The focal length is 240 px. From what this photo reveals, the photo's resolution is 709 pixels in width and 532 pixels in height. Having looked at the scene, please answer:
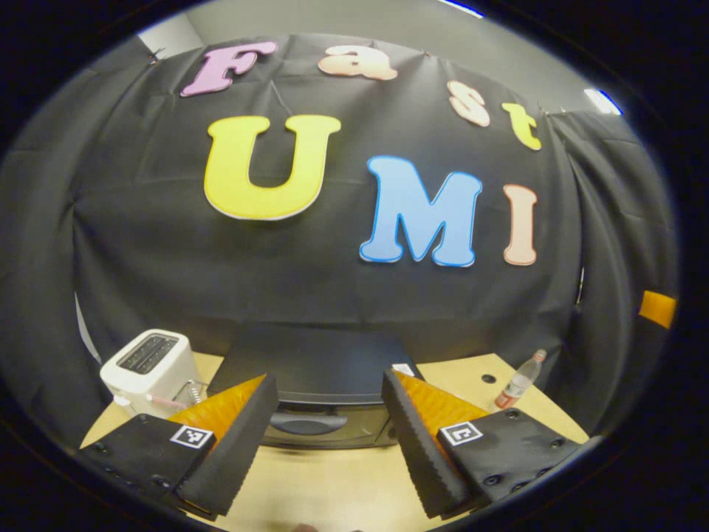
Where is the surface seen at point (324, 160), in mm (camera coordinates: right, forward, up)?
(-66, 523, 293)

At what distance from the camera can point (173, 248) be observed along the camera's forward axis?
48.6 centimetres

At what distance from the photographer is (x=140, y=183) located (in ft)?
1.380

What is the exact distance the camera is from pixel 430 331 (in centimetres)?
67.2

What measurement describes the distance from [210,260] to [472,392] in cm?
82.0

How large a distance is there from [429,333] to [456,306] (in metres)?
0.126

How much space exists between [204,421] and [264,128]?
2.159 ft

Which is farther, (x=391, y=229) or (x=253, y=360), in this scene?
(x=391, y=229)

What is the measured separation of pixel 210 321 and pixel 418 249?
611 mm

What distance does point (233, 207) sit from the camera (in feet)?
1.648

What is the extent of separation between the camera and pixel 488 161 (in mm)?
602

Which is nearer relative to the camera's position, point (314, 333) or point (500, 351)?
point (314, 333)

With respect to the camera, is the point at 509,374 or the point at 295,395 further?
the point at 509,374

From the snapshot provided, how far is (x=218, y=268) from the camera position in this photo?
20.67 inches

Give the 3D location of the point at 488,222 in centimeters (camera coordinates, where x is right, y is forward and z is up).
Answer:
(41.7, 63.5, 15.2)

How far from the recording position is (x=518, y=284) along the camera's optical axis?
0.709 m

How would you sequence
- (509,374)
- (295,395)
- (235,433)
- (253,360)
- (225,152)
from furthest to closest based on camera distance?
(509,374) > (225,152) > (253,360) > (295,395) > (235,433)

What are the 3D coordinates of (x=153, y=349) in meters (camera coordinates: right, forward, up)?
(-0.407, 0.327, -0.198)

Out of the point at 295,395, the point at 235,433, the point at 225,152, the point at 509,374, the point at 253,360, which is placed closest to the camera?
the point at 235,433

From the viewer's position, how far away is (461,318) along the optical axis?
2.247 ft

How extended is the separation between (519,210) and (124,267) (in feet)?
4.229

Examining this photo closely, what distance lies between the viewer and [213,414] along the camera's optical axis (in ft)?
0.251

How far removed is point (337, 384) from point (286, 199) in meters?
0.459
